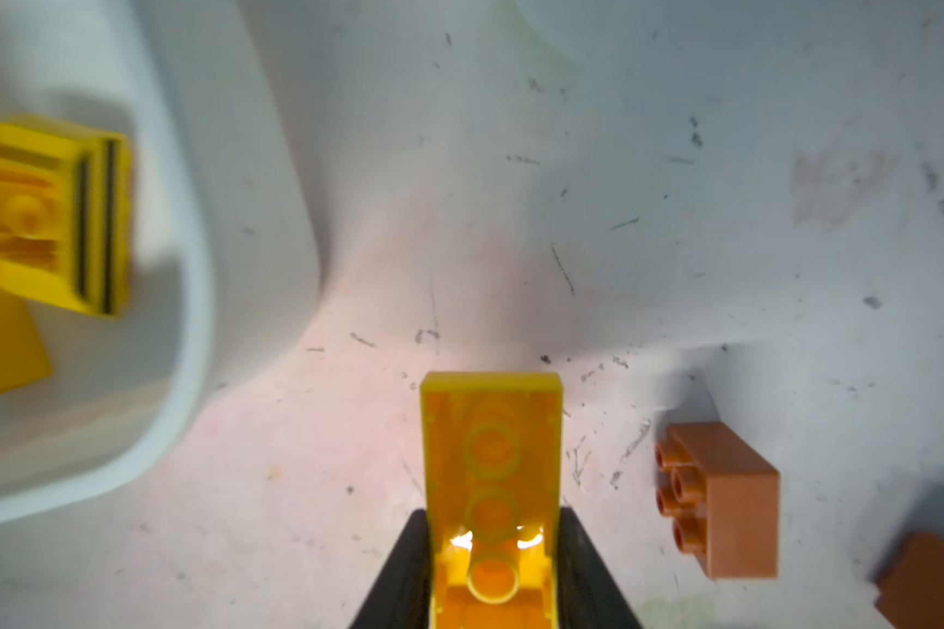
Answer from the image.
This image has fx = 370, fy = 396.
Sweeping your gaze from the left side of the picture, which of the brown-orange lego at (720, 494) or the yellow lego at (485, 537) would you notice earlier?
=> The yellow lego
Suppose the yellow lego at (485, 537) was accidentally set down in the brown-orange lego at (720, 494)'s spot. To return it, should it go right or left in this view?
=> Left
